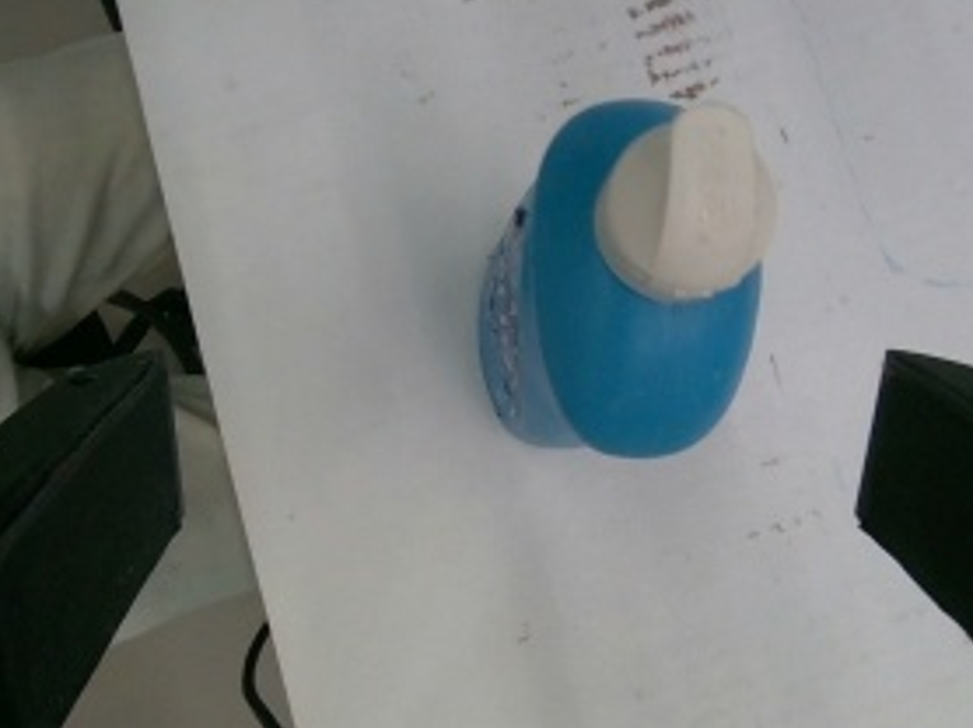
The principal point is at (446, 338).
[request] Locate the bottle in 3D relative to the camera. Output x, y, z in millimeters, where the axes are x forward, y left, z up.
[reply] (157, -36, 9)
